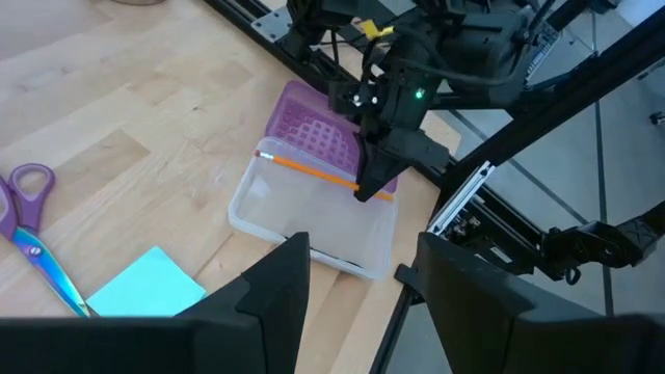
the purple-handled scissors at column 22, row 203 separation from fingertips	15.0 in
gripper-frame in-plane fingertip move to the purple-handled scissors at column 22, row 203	12.4 in left, then 2.6 in down
